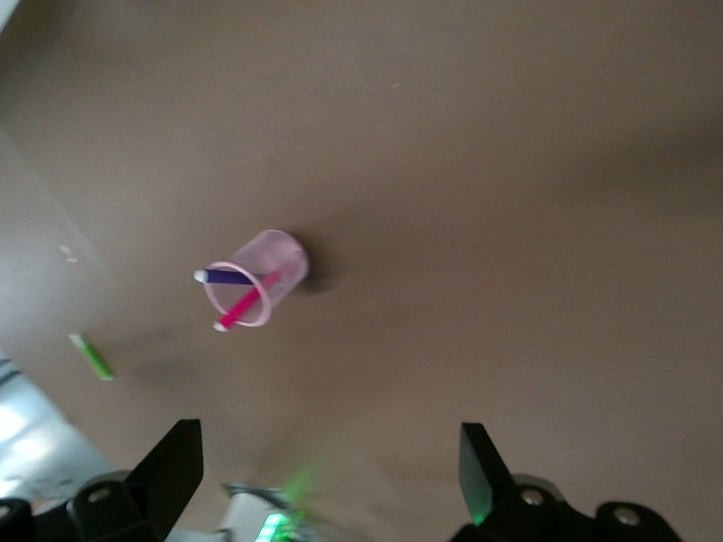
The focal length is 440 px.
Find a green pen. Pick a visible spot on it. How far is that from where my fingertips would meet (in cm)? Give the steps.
Where the fingertips would meet: pixel (335, 431), depth ≈ 16.4 cm
Green pen: pixel (86, 349), depth ≈ 104.5 cm
Forward = object depth - fingertip depth = 104.5 - 16.4 = 88.1 cm
Right of the fingertips ≈ -66.0 cm
Down from the fingertips ≈ 12.5 cm
Total distance = sqrt(forward^2 + right^2 + down^2) = sqrt(88.1^2 + (-66.0)^2 + 12.5^2) = 110.8 cm
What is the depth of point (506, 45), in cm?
35.9
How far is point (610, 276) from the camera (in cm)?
42.1
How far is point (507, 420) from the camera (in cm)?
57.5
